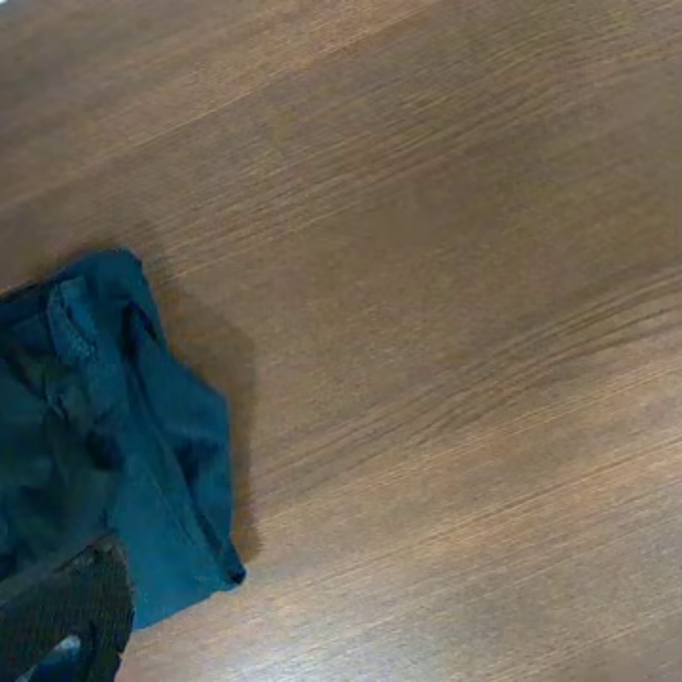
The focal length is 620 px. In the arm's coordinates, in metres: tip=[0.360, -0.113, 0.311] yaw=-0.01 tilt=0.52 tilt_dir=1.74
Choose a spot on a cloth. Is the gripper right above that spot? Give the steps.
Cloth: pixel (46, 453)
Where the gripper would land: (482, 418)
Error right in the picture ≈ -0.275 m
Error up in the picture ≈ -0.023 m
Picture right, in the arm's axes = (cos(yaw), sin(yaw)) = (cos(-0.01), sin(-0.01)) = (1.000, -0.010)
Picture up, in the arm's axes = (-sin(yaw), cos(yaw)) = (0.010, 1.000)
Move = error right * picture right + error up * picture up = -0.275 * (1.000, -0.010) + (-0.023) * (0.010, 1.000) = (-0.275, -0.020) m
Target = tip + move = (0.360, -0.113) + (-0.275, -0.020) = (0.085, -0.133) m
Distance to move = sqrt((-0.275)^2 + (-0.020)^2) = 0.276 m
Lined up (within 0.02 m)? 0.276 >= 0.02, so no
